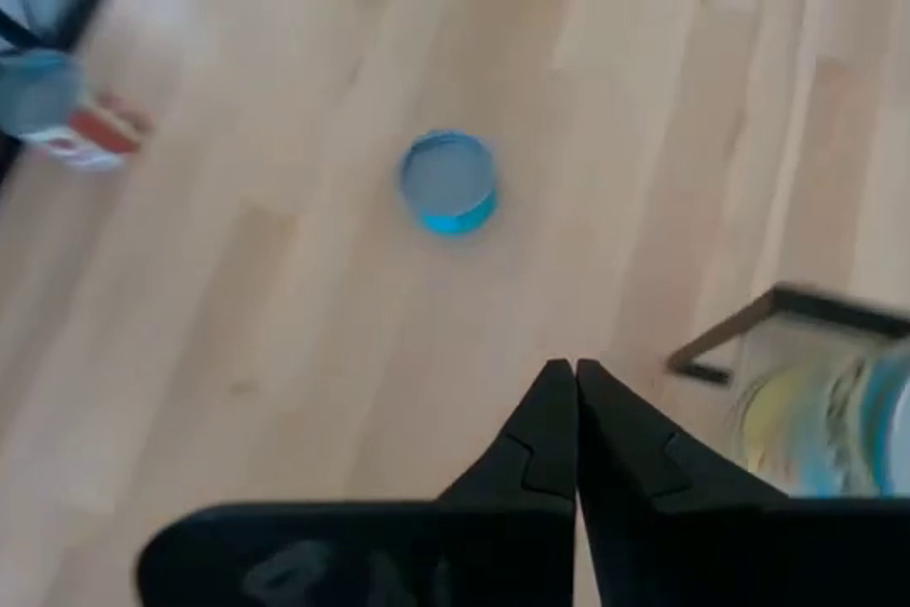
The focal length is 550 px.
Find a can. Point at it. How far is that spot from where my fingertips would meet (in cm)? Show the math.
Where the fingertips would meet: at (571, 395), depth ≈ 10.9 cm
Can: at (74, 120), depth ≈ 36.4 cm
Forward = object depth - fingertip depth = 36.4 - 10.9 = 25.5 cm
Right of the fingertips ≈ -30.9 cm
Down from the fingertips ≈ -14.1 cm
Total distance = √(forward² + right² + down²) = √(25.5² + (-30.9)² + (-14.1)²) = 42.5 cm
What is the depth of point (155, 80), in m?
0.43
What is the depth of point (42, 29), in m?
0.43
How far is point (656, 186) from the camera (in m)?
0.39
